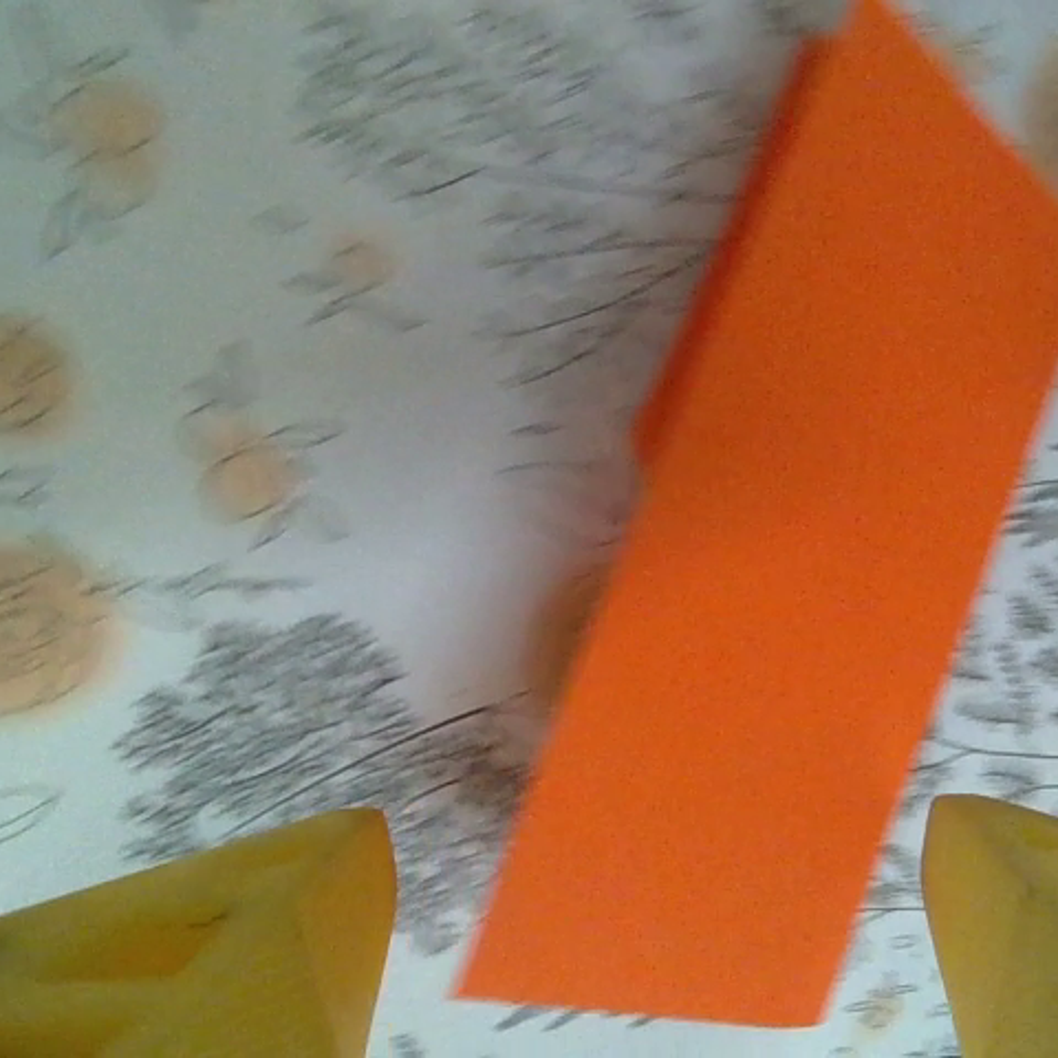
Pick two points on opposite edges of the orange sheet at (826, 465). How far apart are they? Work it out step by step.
Actual size: about 19.4 cm
Opposite edges: (628, 1011), (961, 98)
Size in pixels = sqrt((961 - 628)^2 + (1011 - 98)^2) = 972 px
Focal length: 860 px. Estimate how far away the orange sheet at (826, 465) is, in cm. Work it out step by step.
Distance = focal length * actual size / size in pixels = 860 * 19.4 / 972 = 17.2 cm
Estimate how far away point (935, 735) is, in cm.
20.6
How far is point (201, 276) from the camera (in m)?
0.14
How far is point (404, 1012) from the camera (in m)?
0.16
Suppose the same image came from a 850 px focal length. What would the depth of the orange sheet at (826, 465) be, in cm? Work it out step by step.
Distance = focal length * actual size / size in pixels = 850 * 19.4 / 972 = 17.0 cm
